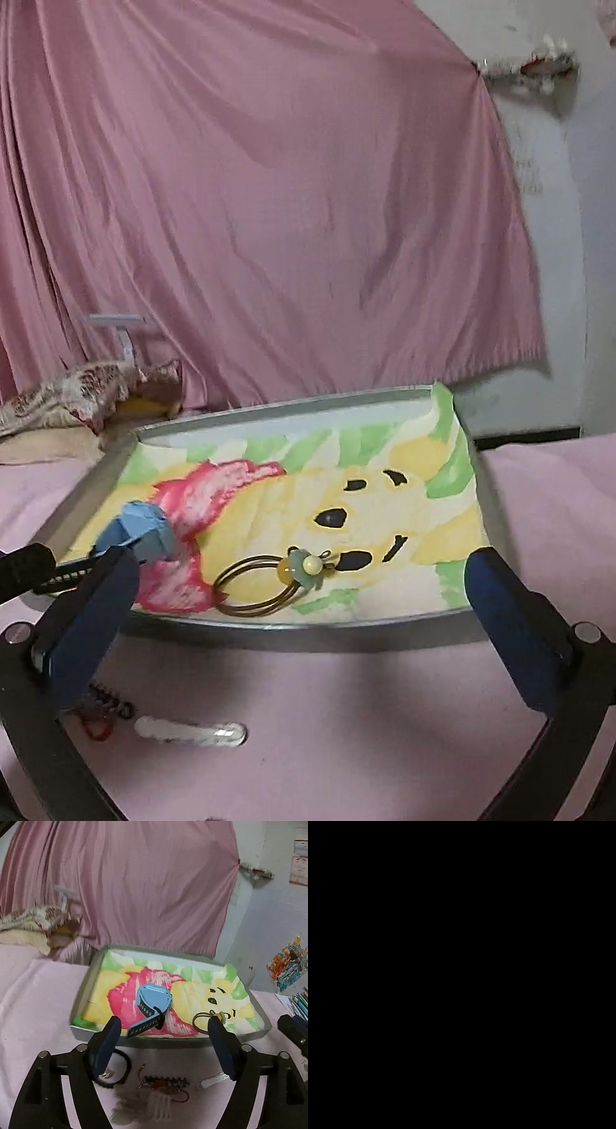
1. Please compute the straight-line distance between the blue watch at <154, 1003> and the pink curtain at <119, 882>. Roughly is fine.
110 cm
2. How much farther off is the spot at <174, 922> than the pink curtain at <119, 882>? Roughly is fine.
22 cm
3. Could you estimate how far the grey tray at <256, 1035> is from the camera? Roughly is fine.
20 cm
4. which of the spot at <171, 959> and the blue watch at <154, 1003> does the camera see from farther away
the spot at <171, 959>
